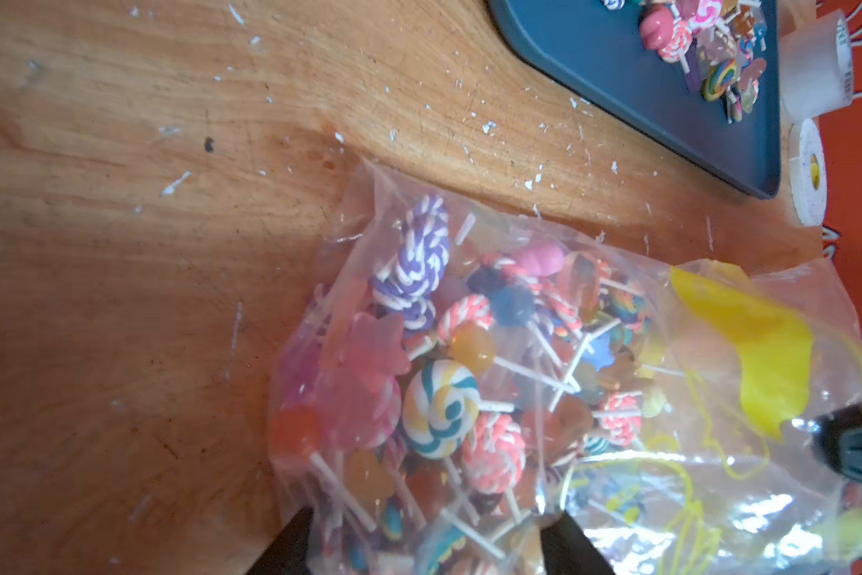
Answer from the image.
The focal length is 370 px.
What is the depth gap between the gripper fingertips and the blue tray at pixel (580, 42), along the approach direction only?
(A) 17.7 centimetres
(B) 4.4 centimetres
(C) 11.1 centimetres
(D) 7.0 centimetres
A

Relative to my gripper, is the blue tray on the left or the right?
(A) left
(B) right
B

